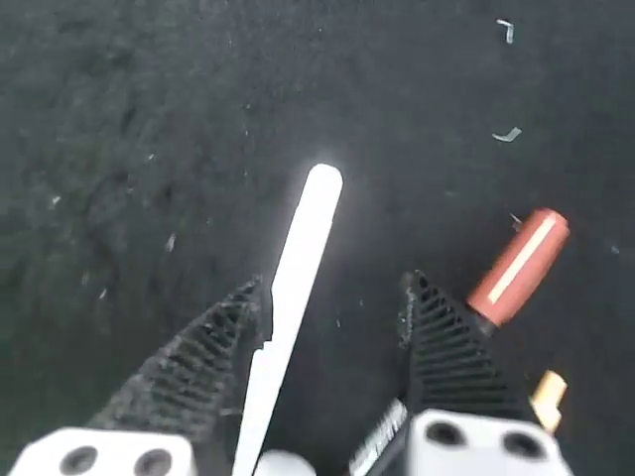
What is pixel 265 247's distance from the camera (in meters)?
0.151

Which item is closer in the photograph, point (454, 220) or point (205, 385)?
point (205, 385)

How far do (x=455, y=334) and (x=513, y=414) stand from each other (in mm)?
24

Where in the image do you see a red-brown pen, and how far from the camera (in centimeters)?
(519, 266), 14.8 centimeters

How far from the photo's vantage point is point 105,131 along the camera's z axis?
14.7cm

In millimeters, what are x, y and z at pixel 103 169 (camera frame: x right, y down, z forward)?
(-68, -21, 148)

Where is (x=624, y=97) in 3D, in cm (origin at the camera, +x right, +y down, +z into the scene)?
(10.4, -4.5, 15.0)

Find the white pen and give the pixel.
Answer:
(298,258)

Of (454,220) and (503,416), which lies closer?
(503,416)

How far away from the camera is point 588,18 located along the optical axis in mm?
148

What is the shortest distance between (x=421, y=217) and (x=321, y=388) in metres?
0.067

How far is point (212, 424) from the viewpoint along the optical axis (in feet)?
0.292

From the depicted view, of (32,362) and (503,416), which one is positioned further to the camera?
(32,362)

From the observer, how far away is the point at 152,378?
9.8 cm

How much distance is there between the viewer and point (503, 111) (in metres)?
0.150

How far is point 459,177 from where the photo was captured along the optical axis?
0.151 metres

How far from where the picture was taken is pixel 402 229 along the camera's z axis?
0.151m

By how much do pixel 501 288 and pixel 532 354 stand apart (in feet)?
0.093

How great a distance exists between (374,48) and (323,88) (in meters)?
0.021
